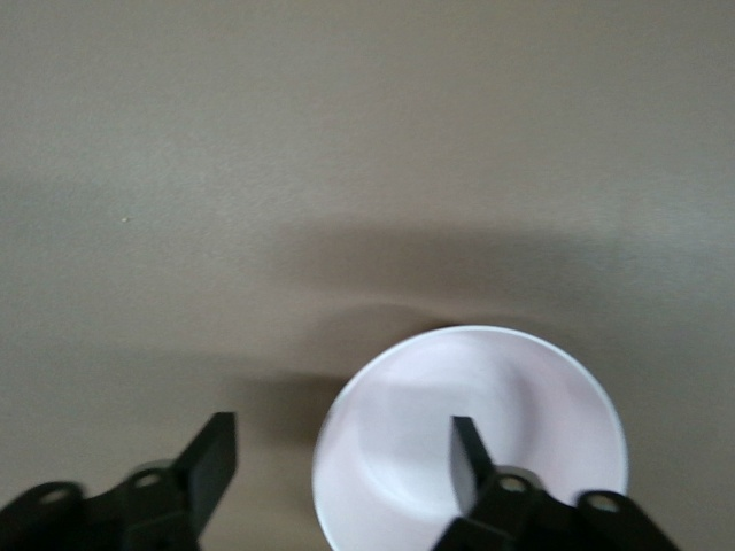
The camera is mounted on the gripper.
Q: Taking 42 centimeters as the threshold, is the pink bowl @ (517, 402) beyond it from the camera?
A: No
